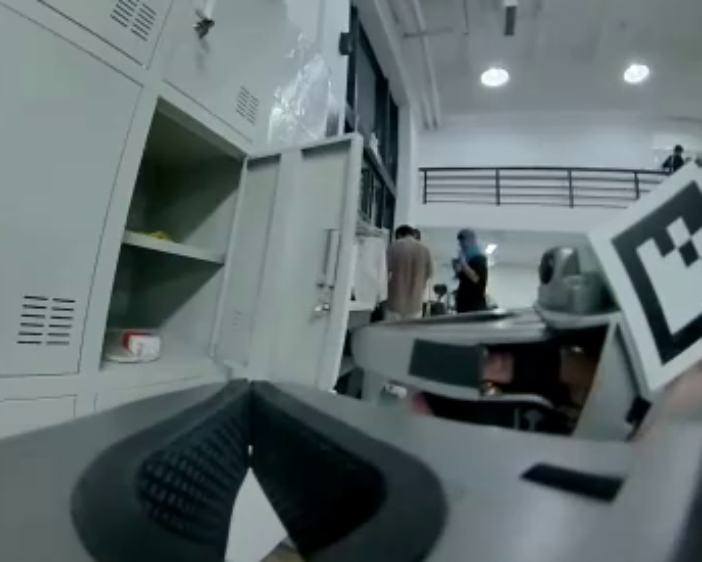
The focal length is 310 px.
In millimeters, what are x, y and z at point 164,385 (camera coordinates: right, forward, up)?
(-297, 447, -187)

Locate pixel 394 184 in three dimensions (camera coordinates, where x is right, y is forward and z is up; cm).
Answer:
(86.7, 574.6, 175.5)

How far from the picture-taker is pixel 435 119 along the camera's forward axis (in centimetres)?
638.8

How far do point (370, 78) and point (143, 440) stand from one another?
5.405 m

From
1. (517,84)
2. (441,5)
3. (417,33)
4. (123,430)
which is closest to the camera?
(123,430)

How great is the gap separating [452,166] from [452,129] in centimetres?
85.8

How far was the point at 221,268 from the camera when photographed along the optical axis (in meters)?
0.630

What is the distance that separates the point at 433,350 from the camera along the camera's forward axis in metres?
0.150

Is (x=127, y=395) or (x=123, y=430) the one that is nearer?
(x=123, y=430)

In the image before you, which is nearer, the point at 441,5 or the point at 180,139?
the point at 180,139

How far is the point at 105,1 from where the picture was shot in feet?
0.708

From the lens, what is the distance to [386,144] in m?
5.256

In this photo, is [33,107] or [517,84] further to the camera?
[517,84]

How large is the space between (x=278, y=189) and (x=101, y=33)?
0.380 metres

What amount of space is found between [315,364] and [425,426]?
1.328 ft

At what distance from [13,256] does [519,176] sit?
7229 mm

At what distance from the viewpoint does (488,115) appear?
20.319ft

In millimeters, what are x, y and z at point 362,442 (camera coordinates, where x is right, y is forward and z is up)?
(4, 78, -41)

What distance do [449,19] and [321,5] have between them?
11.958ft

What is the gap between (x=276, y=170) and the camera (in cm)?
54.4

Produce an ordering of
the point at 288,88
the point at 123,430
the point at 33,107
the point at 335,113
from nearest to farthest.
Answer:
the point at 123,430 → the point at 33,107 → the point at 288,88 → the point at 335,113

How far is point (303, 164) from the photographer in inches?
20.31

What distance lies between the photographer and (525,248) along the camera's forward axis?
5911 mm
